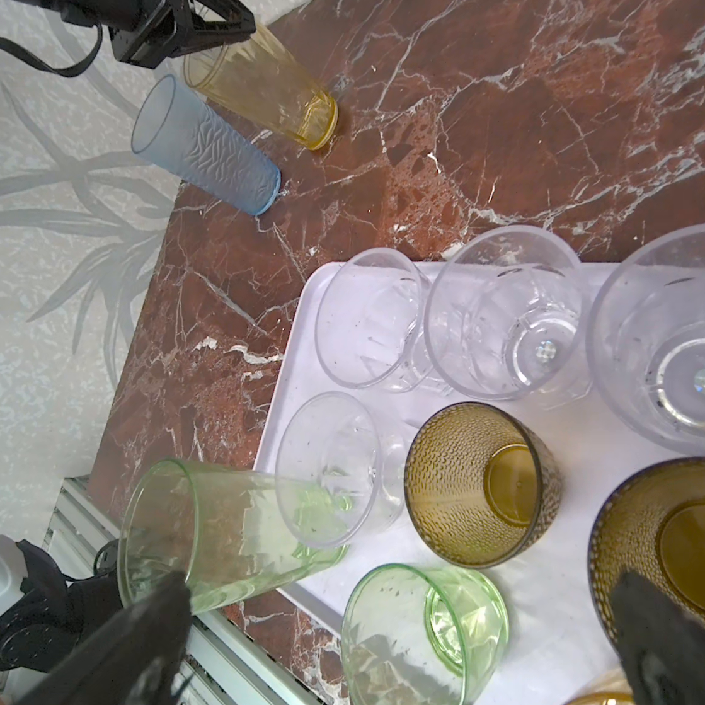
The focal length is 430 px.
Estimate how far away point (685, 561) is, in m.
0.211
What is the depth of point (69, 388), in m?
0.678
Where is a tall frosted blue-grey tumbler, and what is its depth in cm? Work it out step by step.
Position in the image: (183, 137)
Opposite edges: (186, 180), (229, 124)
Apparent size = √((229 - 186)² + (180 - 124)²) = 71 px
Physical size ≈ 7.3 cm
Distance = focal length × physical size / apparent size = 430 × 7.3 / 71 = 44.2 cm
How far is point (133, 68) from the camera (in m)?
0.705
